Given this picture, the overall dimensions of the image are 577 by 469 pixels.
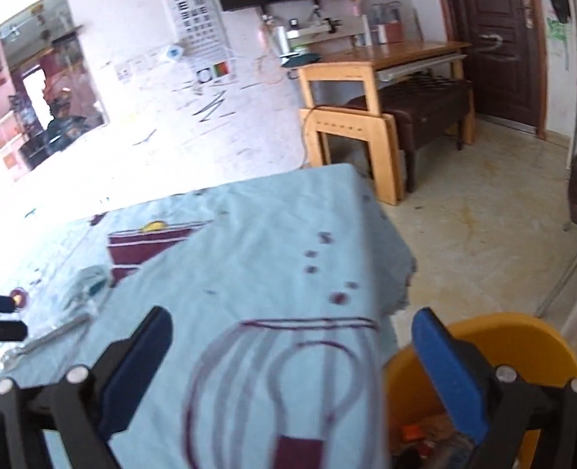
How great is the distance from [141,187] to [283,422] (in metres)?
1.51

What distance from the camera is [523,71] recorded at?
1.55 m

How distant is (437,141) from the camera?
1.94 m

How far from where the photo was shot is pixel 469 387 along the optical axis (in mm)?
65

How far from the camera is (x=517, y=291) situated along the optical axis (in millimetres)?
880

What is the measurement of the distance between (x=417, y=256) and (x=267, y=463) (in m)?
1.20

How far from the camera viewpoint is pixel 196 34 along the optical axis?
4.027 ft

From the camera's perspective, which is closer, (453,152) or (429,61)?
(429,61)

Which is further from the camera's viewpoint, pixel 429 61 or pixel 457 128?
pixel 457 128

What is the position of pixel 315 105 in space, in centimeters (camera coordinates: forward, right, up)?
(165.9, 15.7, 75.6)

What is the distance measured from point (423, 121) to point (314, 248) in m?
1.38

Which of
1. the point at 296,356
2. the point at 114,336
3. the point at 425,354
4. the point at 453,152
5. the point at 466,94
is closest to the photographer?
the point at 425,354

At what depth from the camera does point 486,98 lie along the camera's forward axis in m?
1.98

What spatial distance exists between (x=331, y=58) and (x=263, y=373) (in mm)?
1643

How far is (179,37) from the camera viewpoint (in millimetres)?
1190

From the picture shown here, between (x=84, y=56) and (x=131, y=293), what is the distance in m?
1.39

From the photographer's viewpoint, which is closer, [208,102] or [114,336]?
[114,336]

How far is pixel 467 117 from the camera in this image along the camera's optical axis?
1.68 metres

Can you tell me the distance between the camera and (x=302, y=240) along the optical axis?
0.798ft

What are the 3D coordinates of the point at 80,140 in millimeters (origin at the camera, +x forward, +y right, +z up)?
(1133, -982, 440)

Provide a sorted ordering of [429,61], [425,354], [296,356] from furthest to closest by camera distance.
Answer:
1. [429,61]
2. [296,356]
3. [425,354]

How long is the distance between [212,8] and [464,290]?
1739mm

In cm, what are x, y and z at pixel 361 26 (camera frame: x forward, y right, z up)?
(167.5, 49.4, 142.0)
